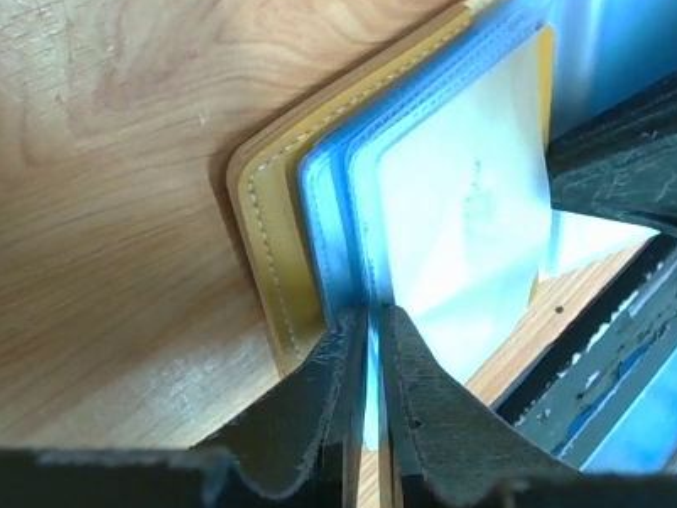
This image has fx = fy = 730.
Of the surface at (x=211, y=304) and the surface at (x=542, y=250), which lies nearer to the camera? the surface at (x=211, y=304)
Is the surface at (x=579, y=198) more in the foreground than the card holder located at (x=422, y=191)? no
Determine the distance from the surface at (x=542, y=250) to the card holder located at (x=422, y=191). 2.4 inches
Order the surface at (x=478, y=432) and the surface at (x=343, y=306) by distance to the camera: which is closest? the surface at (x=478, y=432)
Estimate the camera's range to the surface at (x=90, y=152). 3.8 inches
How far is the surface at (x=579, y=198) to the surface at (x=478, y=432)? 3.9 inches
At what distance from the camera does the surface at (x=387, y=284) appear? 5.5 inches
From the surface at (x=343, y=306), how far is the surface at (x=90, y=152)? 2.3 inches
